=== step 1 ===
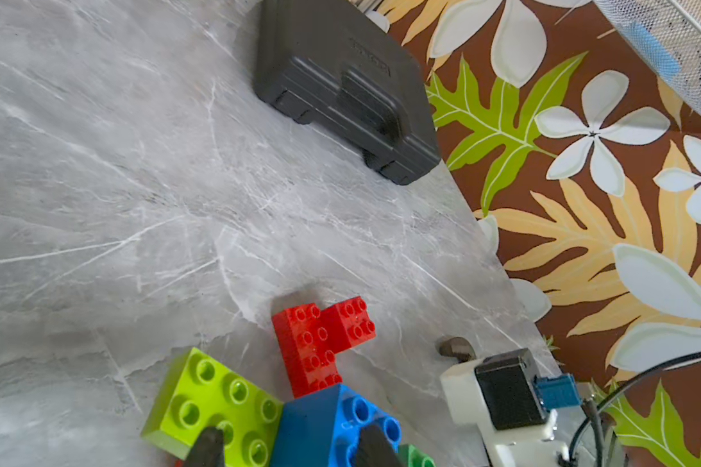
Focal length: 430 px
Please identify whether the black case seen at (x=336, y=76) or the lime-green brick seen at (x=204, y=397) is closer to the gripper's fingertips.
the lime-green brick

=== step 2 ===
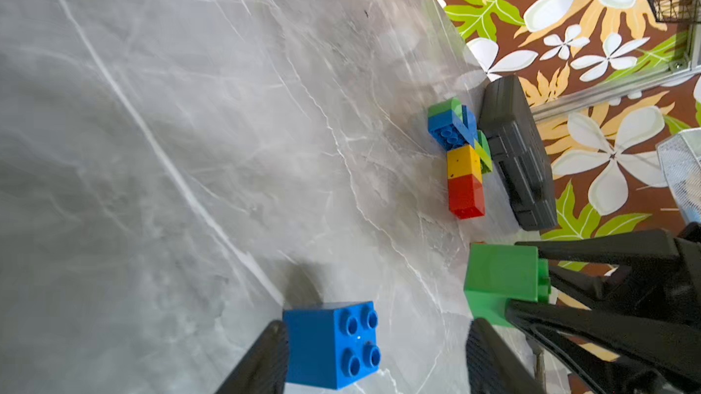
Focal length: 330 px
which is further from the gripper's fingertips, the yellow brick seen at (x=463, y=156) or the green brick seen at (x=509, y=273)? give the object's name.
the yellow brick

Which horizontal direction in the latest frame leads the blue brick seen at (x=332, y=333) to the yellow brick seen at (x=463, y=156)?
right

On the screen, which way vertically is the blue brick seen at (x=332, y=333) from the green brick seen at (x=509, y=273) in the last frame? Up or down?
down

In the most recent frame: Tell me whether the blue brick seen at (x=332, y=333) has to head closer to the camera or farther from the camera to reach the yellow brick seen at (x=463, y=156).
farther

